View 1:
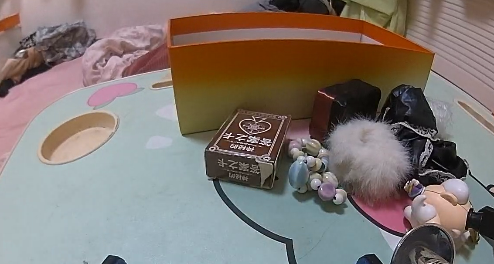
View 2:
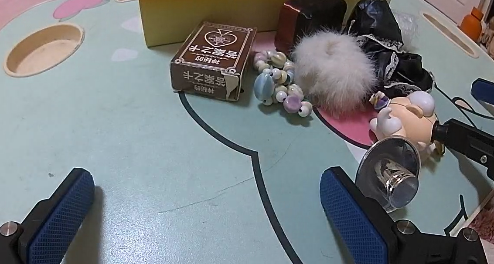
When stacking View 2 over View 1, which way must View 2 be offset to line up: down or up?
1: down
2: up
1
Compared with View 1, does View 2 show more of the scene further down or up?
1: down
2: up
1
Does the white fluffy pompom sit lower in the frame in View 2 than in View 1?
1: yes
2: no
2
